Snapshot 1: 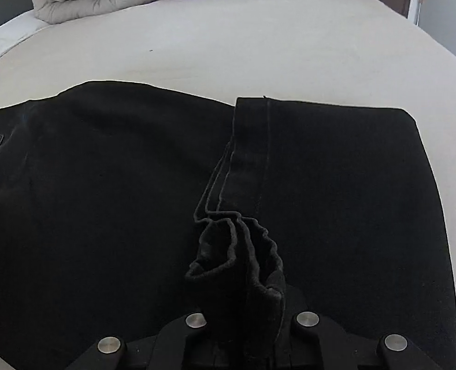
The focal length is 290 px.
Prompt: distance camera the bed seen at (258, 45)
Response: 40.8 centimetres

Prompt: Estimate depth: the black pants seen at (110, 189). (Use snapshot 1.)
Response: 18.9 centimetres

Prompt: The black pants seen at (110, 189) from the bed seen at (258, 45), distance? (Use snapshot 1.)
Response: 33.4 centimetres

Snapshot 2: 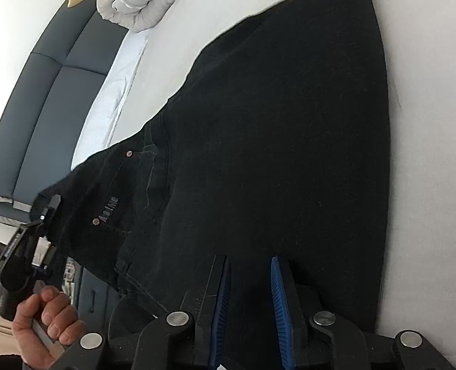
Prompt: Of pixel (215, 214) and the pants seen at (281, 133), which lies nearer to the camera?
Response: The pants seen at (281, 133)

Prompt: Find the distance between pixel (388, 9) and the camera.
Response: 11.8 centimetres

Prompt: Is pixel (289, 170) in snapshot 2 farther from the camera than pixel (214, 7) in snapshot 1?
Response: No

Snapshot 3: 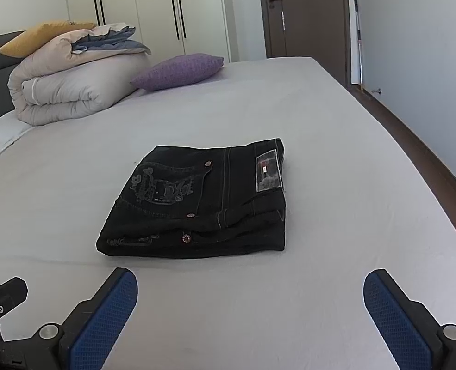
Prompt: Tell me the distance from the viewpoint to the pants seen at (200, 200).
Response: 43.5 centimetres

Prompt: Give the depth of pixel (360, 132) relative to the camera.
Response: 57.1 centimetres

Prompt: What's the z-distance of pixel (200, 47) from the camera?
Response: 262.3 centimetres

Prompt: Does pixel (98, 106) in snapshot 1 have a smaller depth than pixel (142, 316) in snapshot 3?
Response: Yes

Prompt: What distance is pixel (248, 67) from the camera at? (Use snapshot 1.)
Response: 34.3 centimetres

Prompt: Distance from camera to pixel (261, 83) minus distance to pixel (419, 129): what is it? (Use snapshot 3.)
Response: -62.5 centimetres

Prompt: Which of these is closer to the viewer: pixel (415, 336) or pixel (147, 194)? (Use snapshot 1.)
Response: Pixel (415, 336)

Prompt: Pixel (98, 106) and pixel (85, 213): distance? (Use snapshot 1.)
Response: 11.5 centimetres

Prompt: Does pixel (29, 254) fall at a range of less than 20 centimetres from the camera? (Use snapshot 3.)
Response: No

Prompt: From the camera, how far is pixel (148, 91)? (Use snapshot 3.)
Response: 138.8 centimetres

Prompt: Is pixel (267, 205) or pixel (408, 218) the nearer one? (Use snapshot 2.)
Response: Pixel (408, 218)

